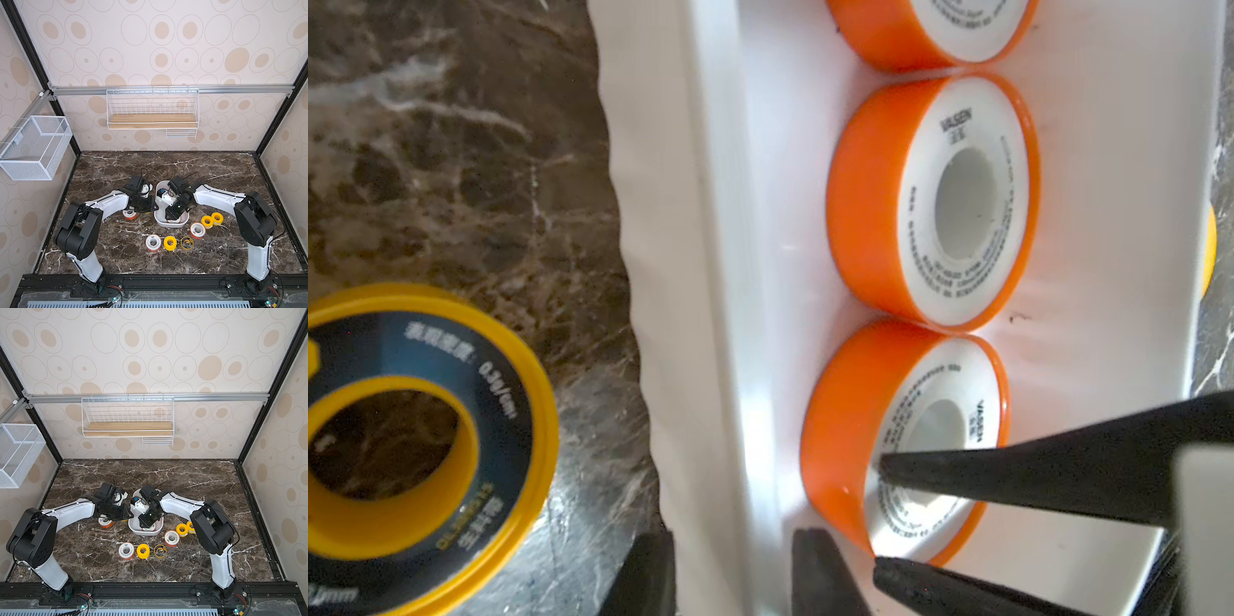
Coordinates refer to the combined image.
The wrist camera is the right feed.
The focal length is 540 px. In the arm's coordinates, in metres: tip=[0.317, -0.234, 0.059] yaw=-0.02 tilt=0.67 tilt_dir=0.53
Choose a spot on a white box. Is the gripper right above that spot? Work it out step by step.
White box: at (700, 103)
Where the gripper would land: (622, 443)
Error right in the image ≈ -0.016 m (measured in the arm's xy plane; from this camera angle, the point appears right of the landing spot)
Error up in the image ≈ 0.071 m
Image right, in the arm's axes = (cos(yaw), sin(yaw)) = (cos(-0.02), sin(-0.02)) = (1.000, -0.020)
Image up, in the arm's axes = (-sin(yaw), cos(yaw)) = (0.020, 1.000)
Move = error right × image right + error up × image up = -0.016 × (1.000, -0.020) + 0.071 × (0.020, 1.000) = (-0.015, 0.071) m
New position = tip + move = (0.317, -0.234) + (-0.015, 0.071) = (0.302, -0.163) m
Length of the move = √((-0.015)² + 0.071²) = 0.073 m
Lined up (within 0.02 m)? 0.073 ≥ 0.02, so no
